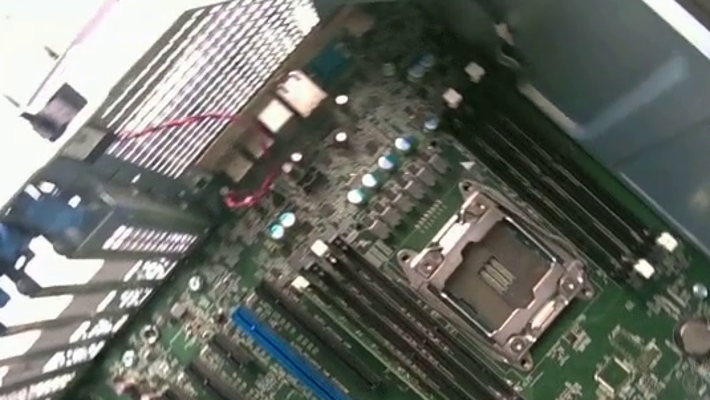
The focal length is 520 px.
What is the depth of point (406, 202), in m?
0.307
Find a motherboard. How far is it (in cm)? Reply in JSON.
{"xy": [435, 265], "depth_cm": 30.7}
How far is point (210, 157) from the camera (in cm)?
28.5
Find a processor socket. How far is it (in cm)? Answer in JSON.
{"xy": [486, 267], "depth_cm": 31.1}
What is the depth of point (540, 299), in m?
0.306
